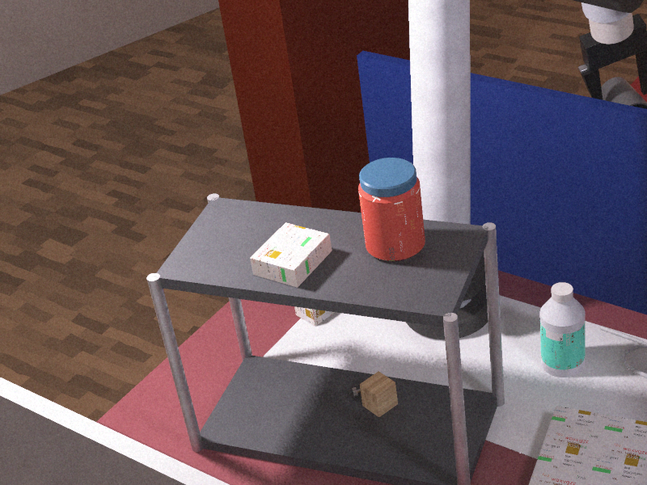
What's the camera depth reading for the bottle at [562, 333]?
1.70 m
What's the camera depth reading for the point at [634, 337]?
1.80 m
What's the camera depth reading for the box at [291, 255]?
1.50 m
